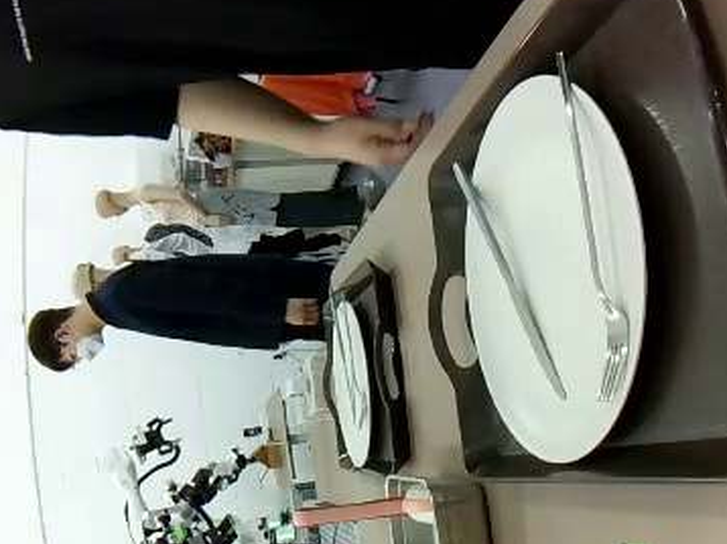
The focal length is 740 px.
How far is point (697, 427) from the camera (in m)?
0.374
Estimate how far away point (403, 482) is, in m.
0.795
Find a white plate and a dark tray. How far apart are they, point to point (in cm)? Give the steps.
White plate: at (526, 181), depth ≈ 51.1 cm
Dark tray: at (697, 415), depth ≈ 37.4 cm
Difference in the image plane ≈ 17.5 cm
Depth difference = 51.1 - 37.4 = 13.7 cm
Distance = sqrt(difference in the image plane^2 + depth difference^2) = sqrt(17.5^2 + 13.7^2) = 22.2 cm
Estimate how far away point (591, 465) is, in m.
0.467
